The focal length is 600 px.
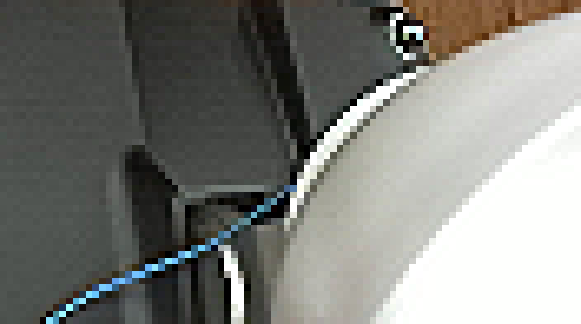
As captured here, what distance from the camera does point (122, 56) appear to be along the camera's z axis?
1.621 ft

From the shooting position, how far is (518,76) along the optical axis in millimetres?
171

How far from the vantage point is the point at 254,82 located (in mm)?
635

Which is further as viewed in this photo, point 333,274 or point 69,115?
point 69,115

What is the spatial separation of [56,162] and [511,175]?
0.372 meters

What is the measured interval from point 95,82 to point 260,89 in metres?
0.209

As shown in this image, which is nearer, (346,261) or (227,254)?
(346,261)

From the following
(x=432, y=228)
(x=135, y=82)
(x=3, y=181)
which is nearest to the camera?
(x=432, y=228)

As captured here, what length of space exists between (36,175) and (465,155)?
1.169 ft

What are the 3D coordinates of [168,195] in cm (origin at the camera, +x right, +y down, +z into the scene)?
(-9.6, 2.6, 46.2)

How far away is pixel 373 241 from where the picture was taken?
6.29 inches

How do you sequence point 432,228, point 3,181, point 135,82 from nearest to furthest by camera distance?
1. point 432,228
2. point 3,181
3. point 135,82

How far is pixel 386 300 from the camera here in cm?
14.3

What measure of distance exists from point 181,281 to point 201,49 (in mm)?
251

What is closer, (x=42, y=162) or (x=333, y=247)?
(x=333, y=247)

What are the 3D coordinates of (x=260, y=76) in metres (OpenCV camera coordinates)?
(-0.033, -0.093, 0.645)

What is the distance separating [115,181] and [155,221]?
44 millimetres

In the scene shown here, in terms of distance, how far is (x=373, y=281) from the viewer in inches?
5.93

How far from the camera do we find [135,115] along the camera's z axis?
19.13 inches

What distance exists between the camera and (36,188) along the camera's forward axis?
0.424m

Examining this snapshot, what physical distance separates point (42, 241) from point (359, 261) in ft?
1.063

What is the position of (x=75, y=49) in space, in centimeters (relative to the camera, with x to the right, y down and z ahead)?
(-17.7, -9.3, 47.1)

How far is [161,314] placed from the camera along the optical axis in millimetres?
445
